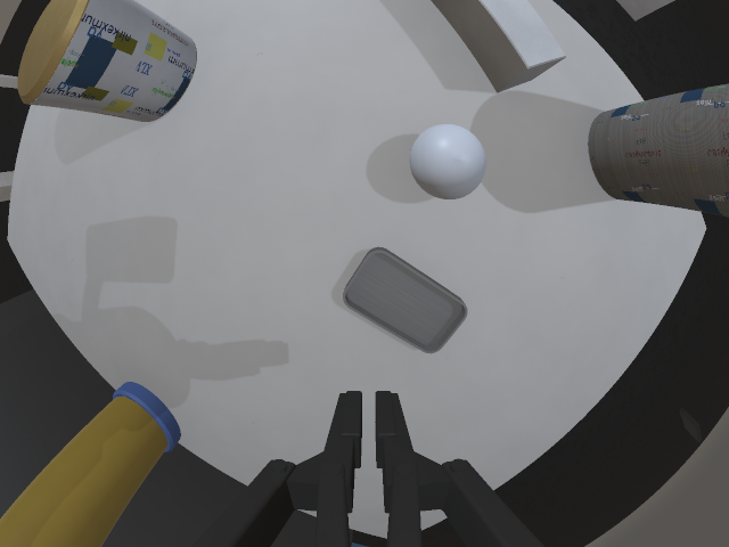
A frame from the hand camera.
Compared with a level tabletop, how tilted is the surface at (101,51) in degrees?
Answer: 90
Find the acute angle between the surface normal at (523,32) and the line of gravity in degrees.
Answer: 0
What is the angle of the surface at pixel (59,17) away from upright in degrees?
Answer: 90
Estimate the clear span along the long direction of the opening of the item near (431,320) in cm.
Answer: 7
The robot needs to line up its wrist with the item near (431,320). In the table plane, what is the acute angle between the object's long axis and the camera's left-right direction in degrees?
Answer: 32
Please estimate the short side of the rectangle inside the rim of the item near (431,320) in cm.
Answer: 4
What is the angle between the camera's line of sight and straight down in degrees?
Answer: 16
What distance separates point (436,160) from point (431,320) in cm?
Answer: 10
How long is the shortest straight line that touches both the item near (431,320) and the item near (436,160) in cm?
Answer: 4
